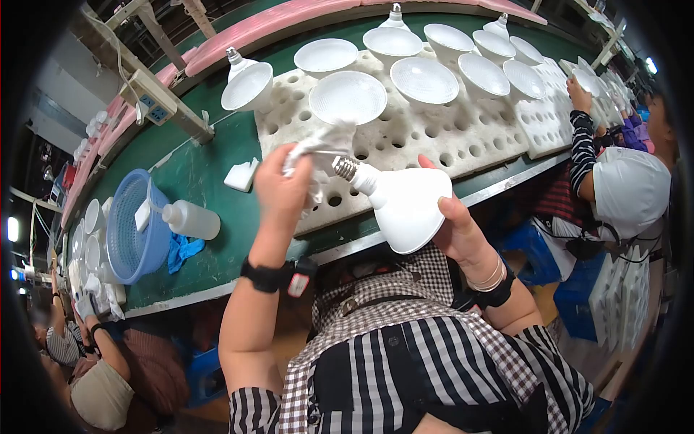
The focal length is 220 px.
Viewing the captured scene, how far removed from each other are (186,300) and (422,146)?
1.919 feet

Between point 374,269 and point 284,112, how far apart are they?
42.2 centimetres

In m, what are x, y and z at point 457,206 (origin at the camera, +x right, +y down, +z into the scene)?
(0.113, -0.009, 0.208)

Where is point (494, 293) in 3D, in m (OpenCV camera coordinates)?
(0.210, 0.111, 0.251)

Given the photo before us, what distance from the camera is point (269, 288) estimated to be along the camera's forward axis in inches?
10.51

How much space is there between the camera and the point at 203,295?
0.377 m

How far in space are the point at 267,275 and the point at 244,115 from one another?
1.298 feet

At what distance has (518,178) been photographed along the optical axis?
1.216ft

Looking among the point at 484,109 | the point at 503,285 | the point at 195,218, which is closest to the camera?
the point at 503,285

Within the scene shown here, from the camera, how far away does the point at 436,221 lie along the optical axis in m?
0.218

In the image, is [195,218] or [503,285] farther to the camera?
[195,218]

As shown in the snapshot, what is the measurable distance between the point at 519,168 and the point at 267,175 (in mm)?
502

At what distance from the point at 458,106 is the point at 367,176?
0.311 m

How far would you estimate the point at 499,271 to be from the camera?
24.4 cm

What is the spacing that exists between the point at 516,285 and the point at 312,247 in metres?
0.343

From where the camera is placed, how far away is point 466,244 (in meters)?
0.233

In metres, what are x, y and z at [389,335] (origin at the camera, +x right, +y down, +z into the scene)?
(0.047, 0.132, 0.216)

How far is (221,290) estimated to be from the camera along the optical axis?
375 mm

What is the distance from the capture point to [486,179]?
382 millimetres

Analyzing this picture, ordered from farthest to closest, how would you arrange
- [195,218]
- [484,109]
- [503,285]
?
[484,109] → [195,218] → [503,285]

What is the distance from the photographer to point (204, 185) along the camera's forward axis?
42.8cm

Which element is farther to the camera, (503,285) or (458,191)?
(458,191)

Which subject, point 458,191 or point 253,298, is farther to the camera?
point 458,191
